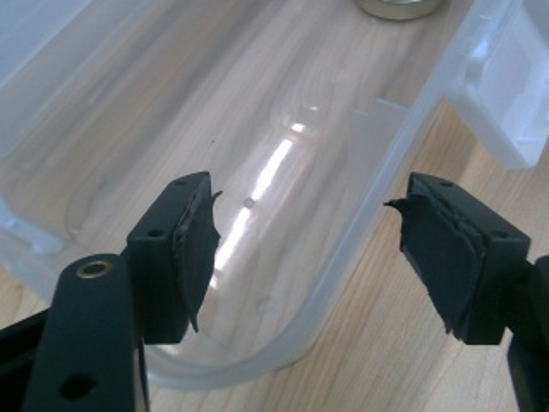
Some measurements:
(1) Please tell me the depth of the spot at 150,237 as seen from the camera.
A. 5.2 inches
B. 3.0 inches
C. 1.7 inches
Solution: B
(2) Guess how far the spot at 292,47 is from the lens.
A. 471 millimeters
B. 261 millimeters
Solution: B
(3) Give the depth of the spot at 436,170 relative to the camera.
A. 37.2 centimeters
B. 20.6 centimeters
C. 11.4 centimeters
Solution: B
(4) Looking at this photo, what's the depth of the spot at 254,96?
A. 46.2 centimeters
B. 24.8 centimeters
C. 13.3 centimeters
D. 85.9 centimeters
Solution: B
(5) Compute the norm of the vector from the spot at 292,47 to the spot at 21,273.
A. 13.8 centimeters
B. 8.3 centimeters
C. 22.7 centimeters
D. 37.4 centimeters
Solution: C
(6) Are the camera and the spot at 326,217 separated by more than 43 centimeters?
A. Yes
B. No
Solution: B
